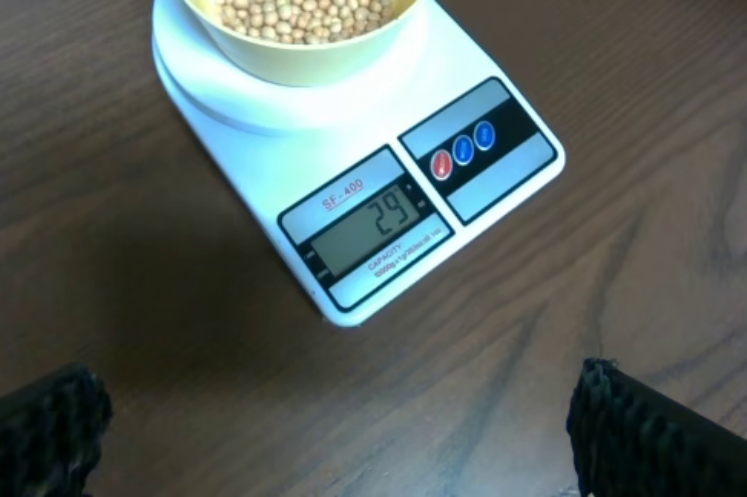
need to line up on the bowl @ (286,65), how much each way
In metres, please. Number only. Use signs: + is right and down.
[-0.023, -0.039]
Determine the left-right offset of the white scale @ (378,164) from the fingertips. In metres, please. Number only. Positive means right.
0.018
Depth reading at the bowl? In metres, please. Number only.
0.209
Lateral offset direction of the display relative to the TCP: left or right?
right
From the fingertips, how far forward (along the gripper axis) is the display? In metres, please. Number only.
0.145
